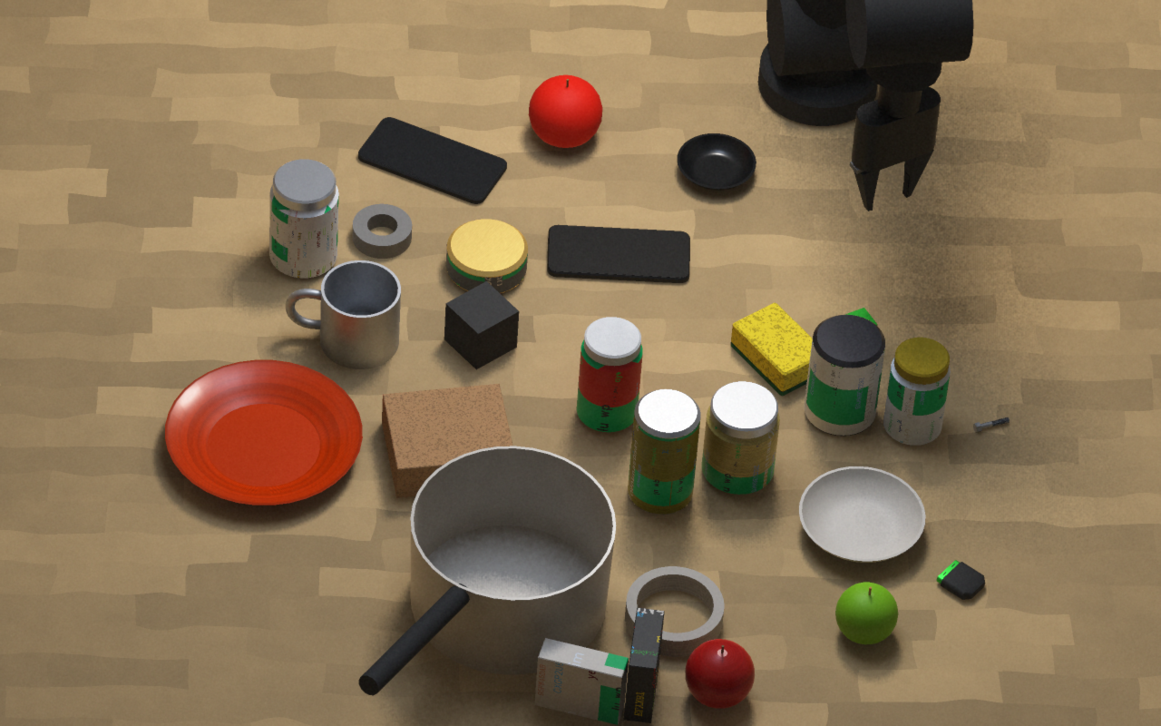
How far is the box at [581, 681] from where the picture was taken? -> around 4.83 m
Depth estimate for the bowl at [862, 514], please. -> around 5.07 m
How far off is pixel [240, 725] from whoever took this picture? -> around 4.84 m
Is pixel [119, 150] more than 10 m from where the picture was taken? -> no
If you measured straight from pixel [611, 334] to the bowl at [862, 514] with a ruler, what would you get? -> around 0.31 m
How far is pixel [438, 416] from me, looking through this camera? -> around 5.07 m
